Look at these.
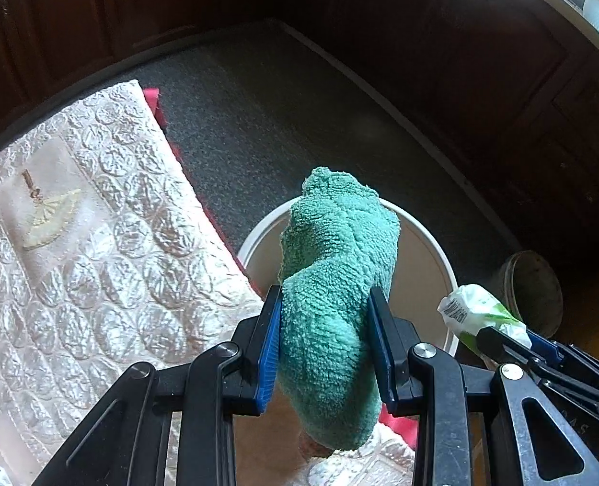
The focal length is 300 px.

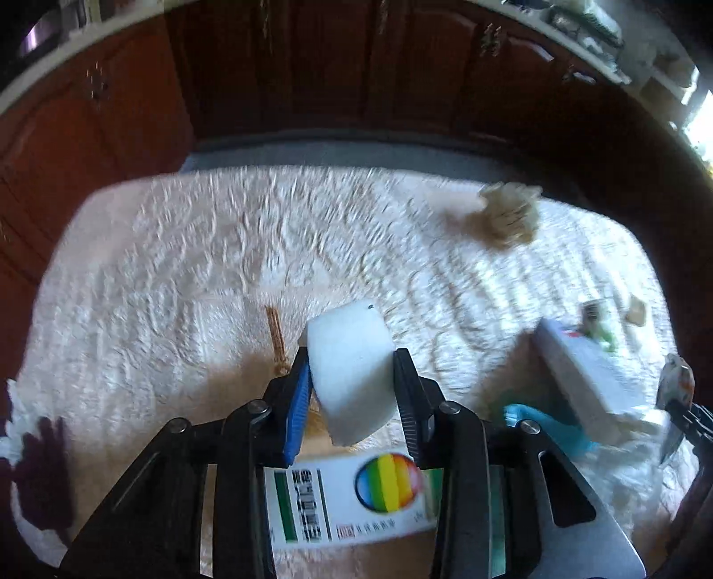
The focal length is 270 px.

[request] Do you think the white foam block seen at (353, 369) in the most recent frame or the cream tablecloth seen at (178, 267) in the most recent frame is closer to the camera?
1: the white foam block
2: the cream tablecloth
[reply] 1
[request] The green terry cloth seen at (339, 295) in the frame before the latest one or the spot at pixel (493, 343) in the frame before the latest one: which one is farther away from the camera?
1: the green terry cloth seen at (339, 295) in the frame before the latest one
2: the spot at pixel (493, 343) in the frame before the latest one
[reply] 2
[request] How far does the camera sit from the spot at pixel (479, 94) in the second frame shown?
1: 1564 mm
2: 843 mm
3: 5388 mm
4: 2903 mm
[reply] 2
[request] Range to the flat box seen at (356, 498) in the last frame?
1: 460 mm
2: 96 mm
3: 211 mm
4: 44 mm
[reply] 2
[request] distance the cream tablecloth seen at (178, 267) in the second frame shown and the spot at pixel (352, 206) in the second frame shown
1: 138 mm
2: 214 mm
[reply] 1
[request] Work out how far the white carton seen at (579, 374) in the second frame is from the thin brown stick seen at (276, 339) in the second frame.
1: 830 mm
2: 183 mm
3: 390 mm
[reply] 2
